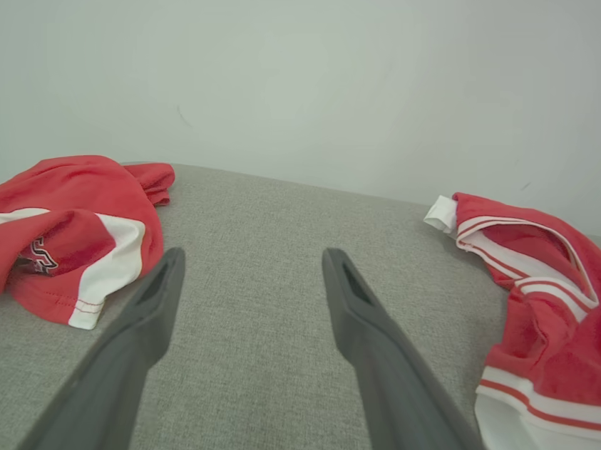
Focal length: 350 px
Q: Which of the surface at x=294, y=337 and the surface at x=61, y=88 is at the greater distance from the camera?
A: the surface at x=61, y=88
Q: please estimate depth for the surface at x=565, y=364
A: roughly 196 mm
Q: In this image, is the surface at x=98, y=181 over 500 mm away from the camera?
A: no
